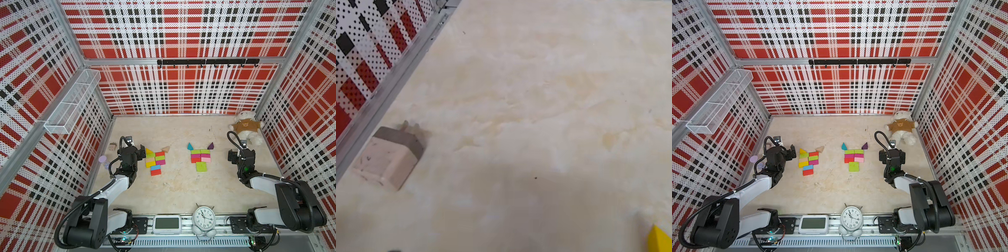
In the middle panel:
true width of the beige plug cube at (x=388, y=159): 1.8 in
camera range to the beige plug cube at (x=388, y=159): 10.0 in
